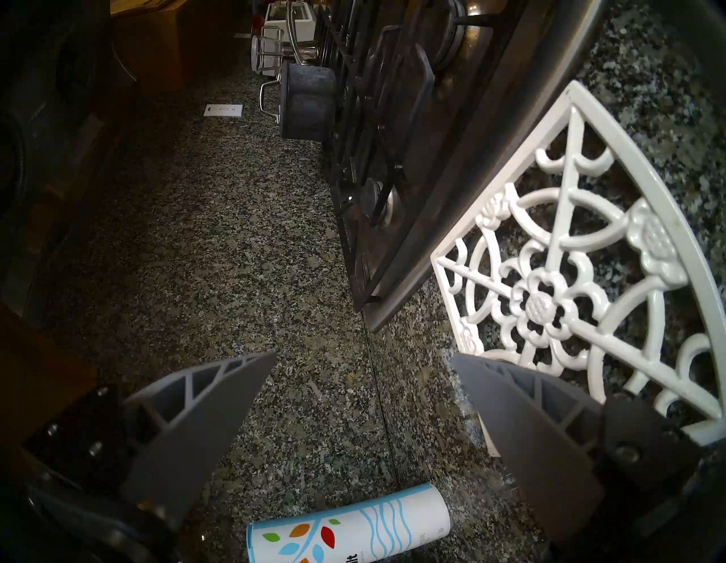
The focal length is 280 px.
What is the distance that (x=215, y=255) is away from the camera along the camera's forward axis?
52.1 cm

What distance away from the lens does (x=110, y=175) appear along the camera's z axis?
0.55m

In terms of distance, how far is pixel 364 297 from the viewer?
0.41m

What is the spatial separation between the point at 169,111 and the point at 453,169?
0.94 m

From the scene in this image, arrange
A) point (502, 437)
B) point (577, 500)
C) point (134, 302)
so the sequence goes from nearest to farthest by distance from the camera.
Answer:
point (577, 500) < point (502, 437) < point (134, 302)

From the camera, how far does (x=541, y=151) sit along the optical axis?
0.14 meters

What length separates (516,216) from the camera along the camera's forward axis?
0.16 metres

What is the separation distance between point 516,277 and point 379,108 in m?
0.28

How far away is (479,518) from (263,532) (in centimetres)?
21.0

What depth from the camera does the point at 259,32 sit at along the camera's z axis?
785 millimetres

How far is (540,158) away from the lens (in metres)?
0.14

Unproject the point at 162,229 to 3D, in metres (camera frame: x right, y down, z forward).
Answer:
(-0.408, -0.109, 0.519)

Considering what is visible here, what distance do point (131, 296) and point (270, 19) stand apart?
3.258ft

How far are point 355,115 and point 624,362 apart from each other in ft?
1.50

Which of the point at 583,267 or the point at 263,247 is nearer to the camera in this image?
the point at 583,267

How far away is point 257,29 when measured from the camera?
0.79 metres

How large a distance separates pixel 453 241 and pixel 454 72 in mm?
156

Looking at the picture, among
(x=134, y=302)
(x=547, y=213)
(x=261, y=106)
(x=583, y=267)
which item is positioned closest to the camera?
(x=583, y=267)

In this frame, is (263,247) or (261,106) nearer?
(263,247)

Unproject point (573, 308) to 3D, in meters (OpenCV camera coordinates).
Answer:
(0.106, 0.013, 0.127)

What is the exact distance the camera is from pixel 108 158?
0.57 meters

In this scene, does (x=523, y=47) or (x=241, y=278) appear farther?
(x=241, y=278)

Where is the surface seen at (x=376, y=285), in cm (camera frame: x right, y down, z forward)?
(2.0, 0.4, 36.6)
